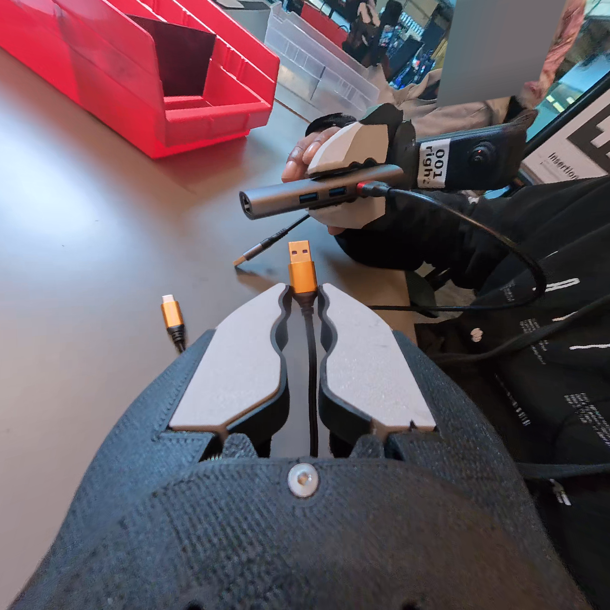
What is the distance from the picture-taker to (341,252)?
1.131ft

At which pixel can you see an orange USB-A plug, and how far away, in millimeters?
[301, 267], 141 millimeters

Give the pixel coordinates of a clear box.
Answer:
(316, 76)

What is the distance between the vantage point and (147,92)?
0.219 meters

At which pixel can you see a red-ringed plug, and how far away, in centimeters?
(368, 189), 15.6 centimeters

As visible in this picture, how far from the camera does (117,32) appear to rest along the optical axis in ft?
0.641

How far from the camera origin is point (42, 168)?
20.5cm

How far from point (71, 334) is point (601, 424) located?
0.372m

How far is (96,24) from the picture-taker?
7.78 inches

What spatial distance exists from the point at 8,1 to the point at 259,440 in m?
0.399

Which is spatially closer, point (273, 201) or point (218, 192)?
point (273, 201)

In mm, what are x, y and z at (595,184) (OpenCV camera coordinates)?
(331, -138, 291)

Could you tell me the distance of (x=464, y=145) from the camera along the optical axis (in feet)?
0.695

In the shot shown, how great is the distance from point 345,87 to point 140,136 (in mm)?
562

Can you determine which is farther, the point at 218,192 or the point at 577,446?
the point at 218,192

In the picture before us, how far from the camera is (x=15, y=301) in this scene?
15.2cm

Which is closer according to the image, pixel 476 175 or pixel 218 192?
pixel 476 175

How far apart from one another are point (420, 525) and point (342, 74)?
78.9 cm

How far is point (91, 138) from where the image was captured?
247 millimetres

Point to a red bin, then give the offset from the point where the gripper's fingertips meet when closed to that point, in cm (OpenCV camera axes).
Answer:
[148, 92], offset (-13.3, -17.3, 7.5)

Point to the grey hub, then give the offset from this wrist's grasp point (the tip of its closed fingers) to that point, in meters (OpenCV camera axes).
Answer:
(277,199), offset (-0.016, -0.052, 0.004)

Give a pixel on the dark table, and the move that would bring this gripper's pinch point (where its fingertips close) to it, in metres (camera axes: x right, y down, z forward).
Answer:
(82, 231), offset (-0.168, -0.047, 0.050)

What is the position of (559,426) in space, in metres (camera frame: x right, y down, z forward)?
(0.207, 0.099, 0.208)
